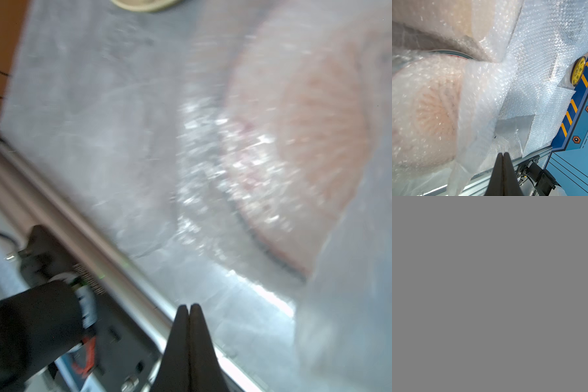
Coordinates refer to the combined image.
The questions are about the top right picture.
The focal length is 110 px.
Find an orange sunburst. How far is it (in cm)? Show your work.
Position in the image: (418, 110)
Edges: (408, 166), (424, 58)
Size in pixels = √((424 − 408)² + (166 − 58)²) = 109 px
Actual size ≈ 16.3 cm
Depth = focal length × actual size / size in pixels = 110 × 16.3 / 109 = 16.4 cm
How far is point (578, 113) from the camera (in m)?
0.701
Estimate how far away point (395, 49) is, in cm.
12.7
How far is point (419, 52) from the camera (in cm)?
14.2
